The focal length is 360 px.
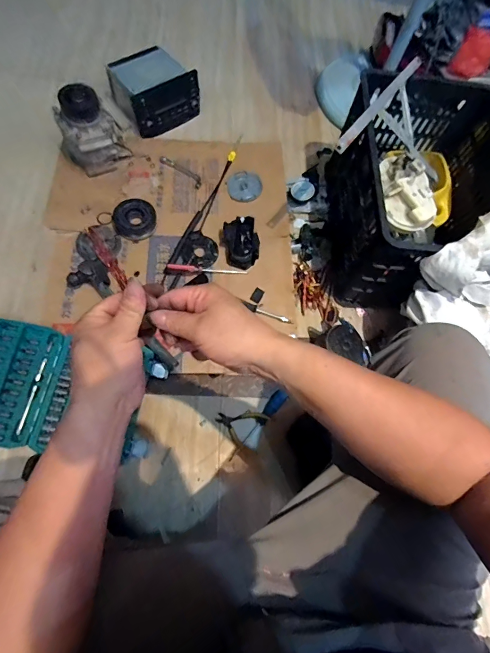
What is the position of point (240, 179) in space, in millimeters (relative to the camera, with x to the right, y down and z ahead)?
(-11, -418, 1019)

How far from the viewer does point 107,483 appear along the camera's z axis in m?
0.304

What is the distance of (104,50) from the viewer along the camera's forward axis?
1.281 m

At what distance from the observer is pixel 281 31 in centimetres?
132.6

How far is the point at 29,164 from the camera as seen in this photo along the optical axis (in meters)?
1.017

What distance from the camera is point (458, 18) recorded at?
1.156 m

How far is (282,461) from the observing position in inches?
30.24

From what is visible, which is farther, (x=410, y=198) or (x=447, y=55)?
(x=447, y=55)

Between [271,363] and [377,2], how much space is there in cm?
181.9

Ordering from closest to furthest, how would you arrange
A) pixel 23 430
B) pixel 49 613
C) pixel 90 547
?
pixel 49 613
pixel 90 547
pixel 23 430

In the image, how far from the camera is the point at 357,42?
1334 millimetres

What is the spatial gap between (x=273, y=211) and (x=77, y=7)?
1090 mm

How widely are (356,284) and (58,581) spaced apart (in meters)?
0.806

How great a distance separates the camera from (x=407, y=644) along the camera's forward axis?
34.0 centimetres

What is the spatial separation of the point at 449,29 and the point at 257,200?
2.838ft

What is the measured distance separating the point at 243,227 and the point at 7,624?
0.818m

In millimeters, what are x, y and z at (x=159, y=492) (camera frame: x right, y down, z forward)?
(-172, 334, 723)

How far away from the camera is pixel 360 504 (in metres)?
0.402

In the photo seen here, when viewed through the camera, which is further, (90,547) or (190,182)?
(190,182)

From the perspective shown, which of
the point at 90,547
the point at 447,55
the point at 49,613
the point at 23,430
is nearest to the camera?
the point at 49,613

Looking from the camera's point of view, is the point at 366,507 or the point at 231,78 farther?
the point at 231,78

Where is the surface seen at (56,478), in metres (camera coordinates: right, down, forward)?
(-0.143, 0.116, 0.275)

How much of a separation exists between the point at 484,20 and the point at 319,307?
1188 mm
